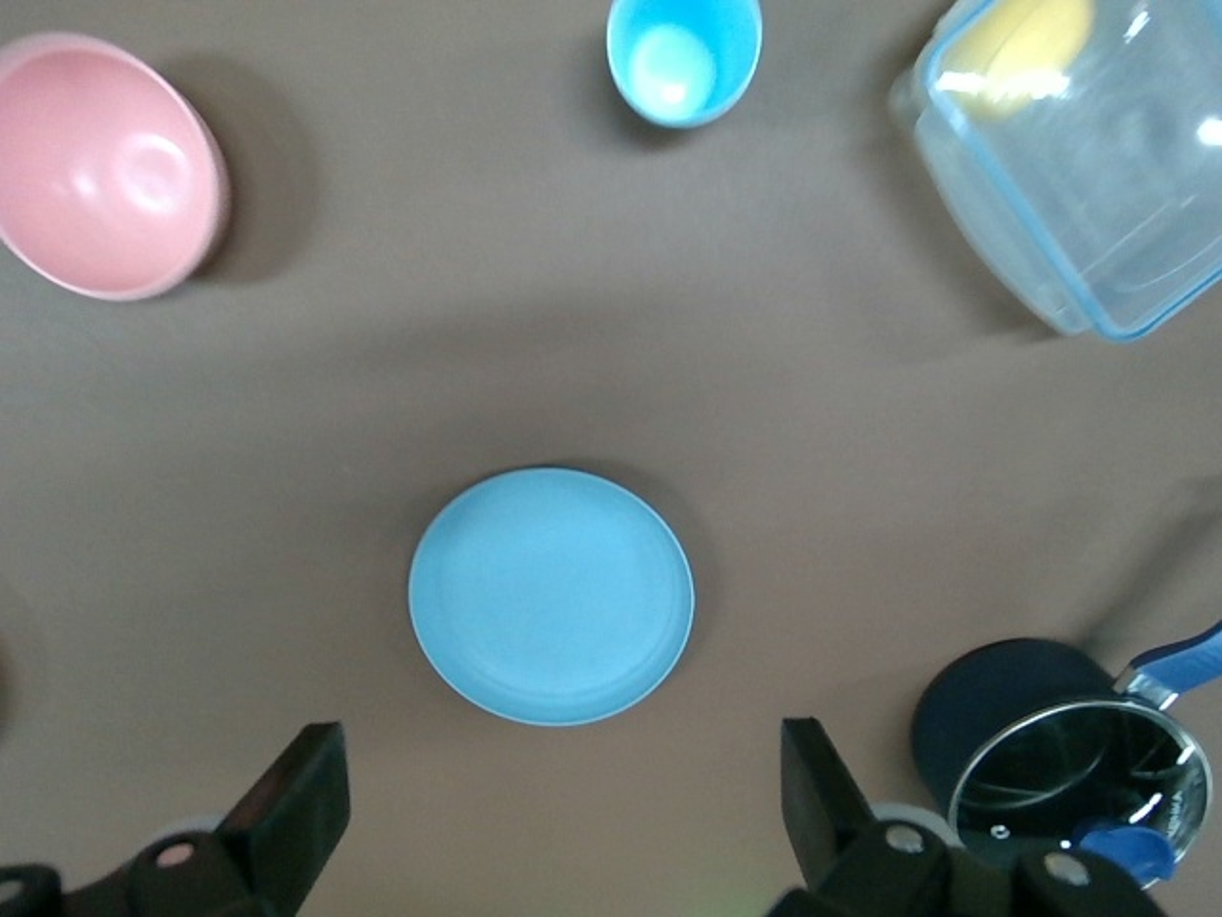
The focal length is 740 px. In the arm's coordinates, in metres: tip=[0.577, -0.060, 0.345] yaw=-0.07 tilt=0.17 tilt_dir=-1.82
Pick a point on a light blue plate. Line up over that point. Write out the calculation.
Light blue plate: at (548, 583)
Spot straight below the gripper: (609, 406)
Error right in the picture ≈ -0.045 m
Error up in the picture ≈ -0.129 m
Picture right, in the arm's axes = (cos(yaw), sin(yaw)) = (cos(-0.07), sin(-0.07)) = (0.998, -0.070)
Picture up, in the arm's axes = (-sin(yaw), cos(yaw)) = (0.070, 0.998)
Move = error right · picture right + error up · picture up = -0.045 · (0.998, -0.070) + (-0.129) · (0.070, 0.998) = (-0.054, -0.126) m
New position = tip + move = (0.577, -0.060) + (-0.054, -0.126) = (0.523, -0.186) m
Distance to move = √((-0.054)² + (-0.126)²) = 0.137 m
Lined up already (within 0.02 m)? 0.137 ≥ 0.02, so no
